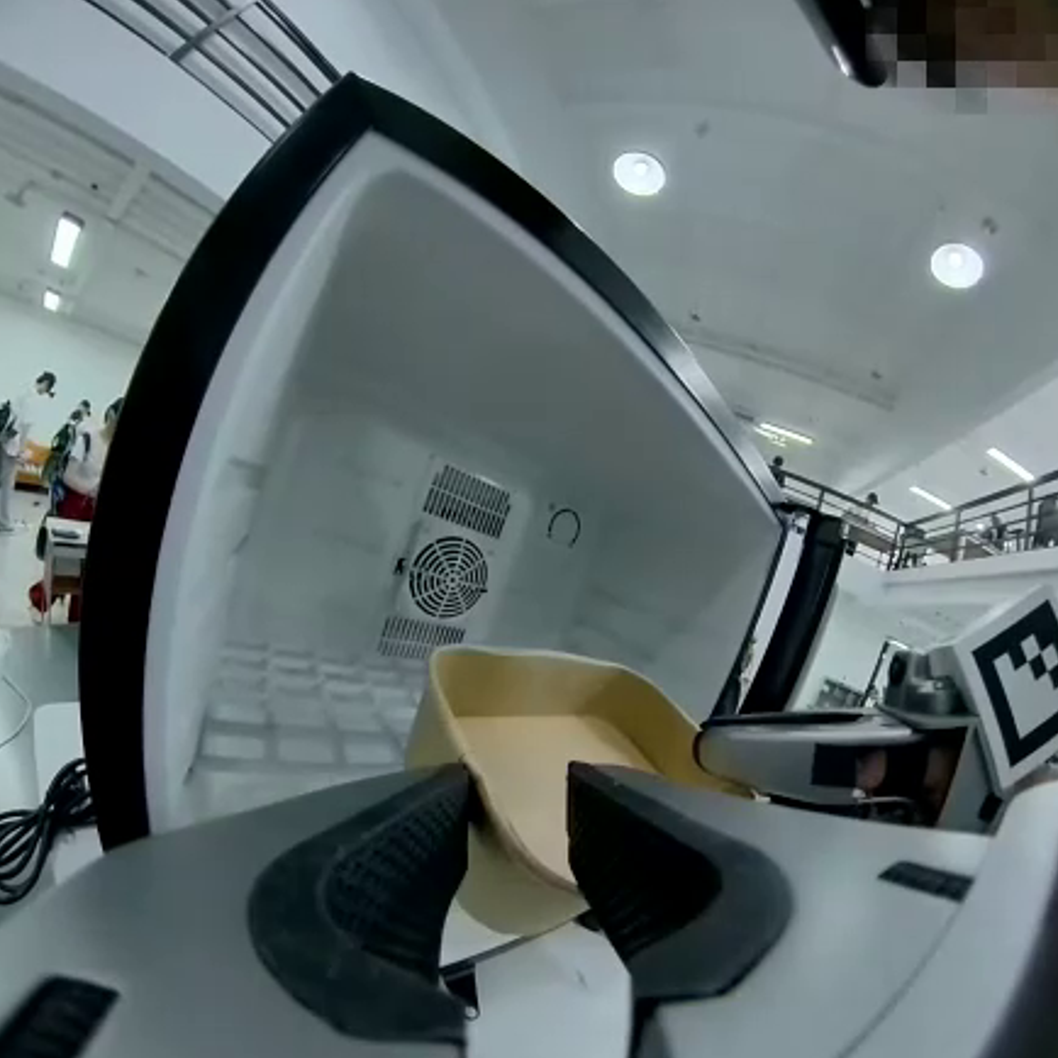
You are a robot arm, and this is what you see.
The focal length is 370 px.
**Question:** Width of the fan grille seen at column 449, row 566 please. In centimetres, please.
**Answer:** Probably around 7.5 cm.

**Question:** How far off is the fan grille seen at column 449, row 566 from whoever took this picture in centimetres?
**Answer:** Estimated at 34.3 cm.

